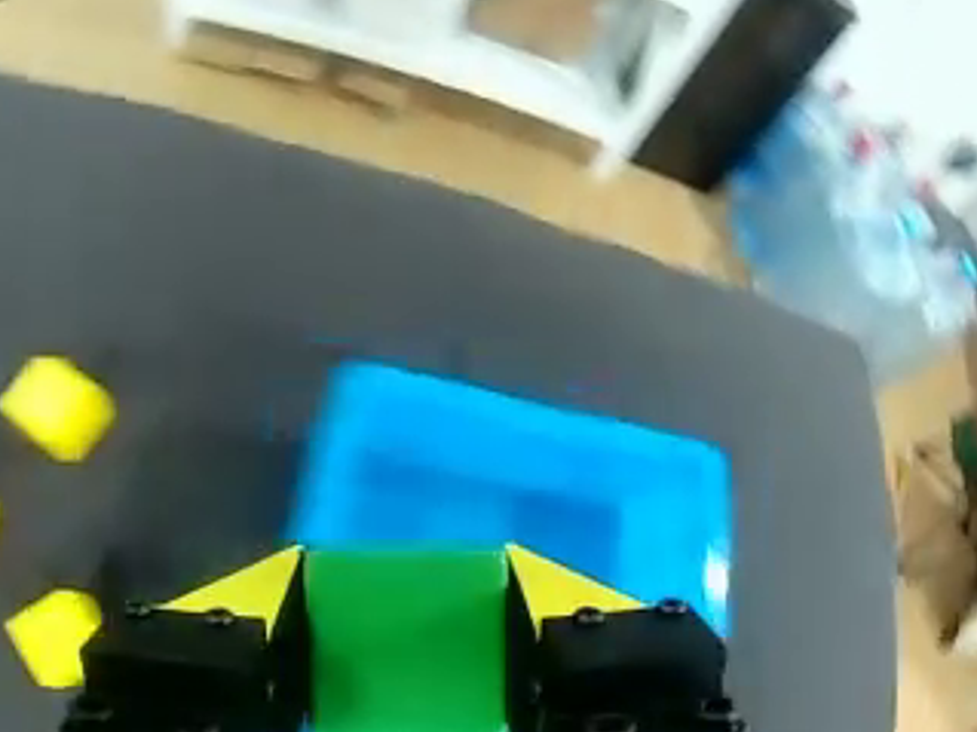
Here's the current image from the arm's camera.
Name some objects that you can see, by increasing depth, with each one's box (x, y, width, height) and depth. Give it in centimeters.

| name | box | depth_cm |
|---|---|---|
| yellow cube | [3, 588, 98, 101] | 19.4 |
| cardboard box | [184, 28, 144, 55] | 139.7 |
| cardboard box | [331, 61, 89, 52] | 144.8 |

